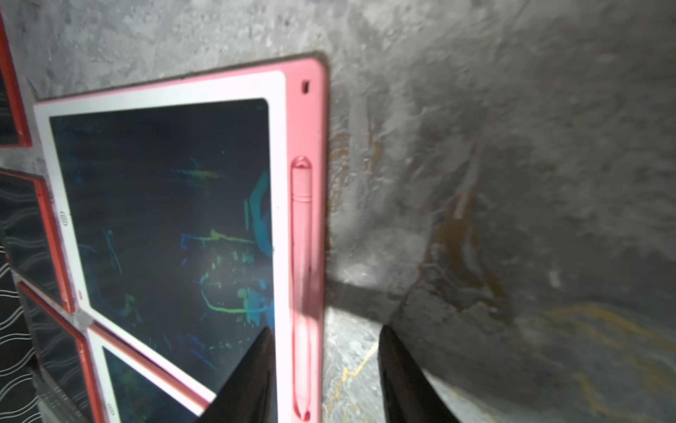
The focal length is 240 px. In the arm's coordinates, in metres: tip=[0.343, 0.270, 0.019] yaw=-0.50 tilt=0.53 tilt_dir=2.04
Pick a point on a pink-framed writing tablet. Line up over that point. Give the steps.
Pink-framed writing tablet: pixel (177, 162)
Where the gripper would land: (338, 329)
Offset right in the image ≈ -0.092 m
Offset up in the image ≈ 0.066 m
Image right, in the arm's axes = (cos(yaw), sin(yaw)) = (cos(-0.50), sin(-0.50)) = (0.878, -0.479)
Image up, in the arm's axes = (-sin(yaw), cos(yaw)) = (0.479, 0.878)
Move = offset right × image right + offset up × image up = -0.092 × (0.878, -0.479) + 0.066 × (0.479, 0.878) = (-0.049, 0.102) m
Target = tip + move = (0.343, 0.270) + (-0.049, 0.102) = (0.294, 0.372) m
Distance to move = √((-0.049)² + 0.102²) = 0.113 m
Lined up before the move (within 0.02 m)? 0.113 ≥ 0.02, so no
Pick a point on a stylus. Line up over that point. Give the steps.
Stylus: pixel (301, 168)
Where the gripper would land: (338, 329)
Offset right in the image ≈ -0.014 m
Offset up in the image ≈ 0.064 m
Image right, in the arm's axes = (cos(yaw), sin(yaw)) = (cos(-0.50), sin(-0.50)) = (0.878, -0.479)
Image up, in the arm's axes = (-sin(yaw), cos(yaw)) = (0.479, 0.878)
Move = offset right × image right + offset up × image up = -0.014 × (0.878, -0.479) + 0.064 × (0.479, 0.878) = (0.018, 0.063) m
Target = tip + move = (0.343, 0.270) + (0.018, 0.063) = (0.361, 0.333) m
Distance to move = √(0.018² + 0.063²) = 0.066 m
Lined up before the move (within 0.02 m)? 0.066 ≥ 0.02, so no
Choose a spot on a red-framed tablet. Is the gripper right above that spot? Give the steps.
Red-framed tablet: pixel (60, 342)
Where the gripper would land: (338, 329)
Offset right in the image ≈ -0.407 m
Offset up in the image ≈ -0.154 m
Image right, in the arm's axes = (cos(yaw), sin(yaw)) = (cos(-0.50), sin(-0.50)) = (0.878, -0.479)
Image up, in the arm's axes = (-sin(yaw), cos(yaw)) = (0.479, 0.878)
Move = offset right × image right + offset up × image up = -0.407 × (0.878, -0.479) + (-0.154) × (0.479, 0.878) = (-0.431, 0.060) m
Target = tip + move = (0.343, 0.270) + (-0.431, 0.060) = (-0.088, 0.330) m
Distance to move = √((-0.431)² + 0.060²) = 0.435 m
Lined up (within 0.02 m)? 0.435 ≥ 0.02, so no
